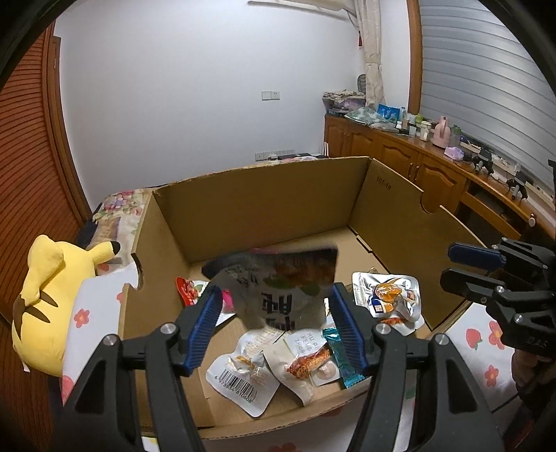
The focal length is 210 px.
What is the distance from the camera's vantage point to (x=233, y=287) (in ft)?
0.329

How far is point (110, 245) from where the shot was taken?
535 mm

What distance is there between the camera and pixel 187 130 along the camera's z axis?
1.572 m

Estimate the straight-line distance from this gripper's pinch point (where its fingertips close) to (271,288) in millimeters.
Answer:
33

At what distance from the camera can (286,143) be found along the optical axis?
1.988 meters

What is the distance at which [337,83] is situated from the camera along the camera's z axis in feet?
5.658

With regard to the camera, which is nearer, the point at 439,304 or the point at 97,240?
the point at 439,304

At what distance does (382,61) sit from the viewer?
1334mm

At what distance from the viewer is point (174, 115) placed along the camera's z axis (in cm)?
145.0

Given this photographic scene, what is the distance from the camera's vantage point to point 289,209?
0.287 m

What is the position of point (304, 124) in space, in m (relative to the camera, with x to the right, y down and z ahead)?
(0.288, -1.043, 1.925)

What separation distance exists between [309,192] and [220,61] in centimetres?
175.5

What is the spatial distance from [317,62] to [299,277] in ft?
7.217

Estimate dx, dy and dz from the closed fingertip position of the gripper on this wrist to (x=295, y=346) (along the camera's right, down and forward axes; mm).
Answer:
(19, 78, 53)

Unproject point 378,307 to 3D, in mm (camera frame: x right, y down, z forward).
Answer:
(105, 78, 189)

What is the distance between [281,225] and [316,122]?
201.4 centimetres

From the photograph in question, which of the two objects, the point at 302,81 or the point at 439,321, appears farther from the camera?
the point at 302,81

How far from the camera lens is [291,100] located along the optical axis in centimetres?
172.7

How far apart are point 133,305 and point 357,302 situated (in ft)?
0.661

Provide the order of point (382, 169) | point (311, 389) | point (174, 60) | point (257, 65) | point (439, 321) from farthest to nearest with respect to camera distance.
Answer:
1. point (257, 65)
2. point (174, 60)
3. point (382, 169)
4. point (439, 321)
5. point (311, 389)

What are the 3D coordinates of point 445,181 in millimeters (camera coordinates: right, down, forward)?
(1001, -286, 940)

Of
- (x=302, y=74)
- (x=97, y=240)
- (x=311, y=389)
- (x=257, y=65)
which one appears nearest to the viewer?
(x=311, y=389)

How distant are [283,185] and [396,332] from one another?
0.222 metres

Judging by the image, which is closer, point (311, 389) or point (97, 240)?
point (311, 389)

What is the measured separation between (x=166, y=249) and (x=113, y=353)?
172 mm

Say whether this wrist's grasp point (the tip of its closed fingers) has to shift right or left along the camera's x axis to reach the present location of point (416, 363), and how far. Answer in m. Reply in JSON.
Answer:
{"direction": "right", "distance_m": 0.052}

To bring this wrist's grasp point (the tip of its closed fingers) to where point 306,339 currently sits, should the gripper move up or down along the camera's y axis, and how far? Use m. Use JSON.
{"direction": "down", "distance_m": 0.071}
